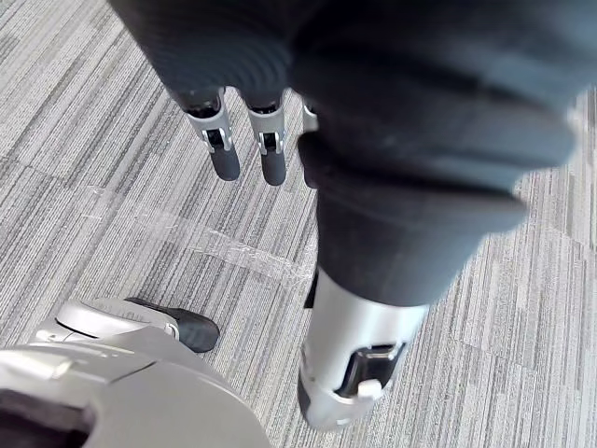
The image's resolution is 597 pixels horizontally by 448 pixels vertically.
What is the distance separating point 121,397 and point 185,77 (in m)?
0.145

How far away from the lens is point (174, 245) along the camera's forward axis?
0.557 metres

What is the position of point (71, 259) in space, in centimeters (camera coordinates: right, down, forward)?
(-42.1, 4.8, 50.5)

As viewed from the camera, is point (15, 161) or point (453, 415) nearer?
point (15, 161)

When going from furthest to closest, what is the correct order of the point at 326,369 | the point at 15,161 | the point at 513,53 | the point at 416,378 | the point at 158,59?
the point at 416,378 > the point at 15,161 > the point at 326,369 > the point at 158,59 > the point at 513,53

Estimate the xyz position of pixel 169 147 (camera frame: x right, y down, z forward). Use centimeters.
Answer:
(-28.7, -17.6, 58.7)

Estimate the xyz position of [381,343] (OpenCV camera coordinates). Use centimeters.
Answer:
(2.3, 3.4, 8.8)

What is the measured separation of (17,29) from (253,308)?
28.51 inches

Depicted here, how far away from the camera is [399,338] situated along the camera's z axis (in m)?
0.088

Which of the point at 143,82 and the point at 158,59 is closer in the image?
the point at 158,59

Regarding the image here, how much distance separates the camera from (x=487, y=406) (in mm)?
732

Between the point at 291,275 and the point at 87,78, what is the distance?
0.574 metres

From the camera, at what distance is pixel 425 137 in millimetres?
51

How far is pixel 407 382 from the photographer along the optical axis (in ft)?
2.183

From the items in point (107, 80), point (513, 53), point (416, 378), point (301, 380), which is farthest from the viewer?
point (416, 378)

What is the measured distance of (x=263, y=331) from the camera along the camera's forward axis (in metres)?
0.580

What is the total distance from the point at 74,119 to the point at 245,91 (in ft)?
2.189

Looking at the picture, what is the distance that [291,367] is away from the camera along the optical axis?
58.6cm

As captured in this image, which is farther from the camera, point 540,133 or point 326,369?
point 326,369

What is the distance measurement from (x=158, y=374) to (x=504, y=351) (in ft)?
3.013

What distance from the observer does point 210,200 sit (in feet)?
1.946

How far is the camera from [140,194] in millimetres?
555

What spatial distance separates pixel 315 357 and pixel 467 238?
10.2cm
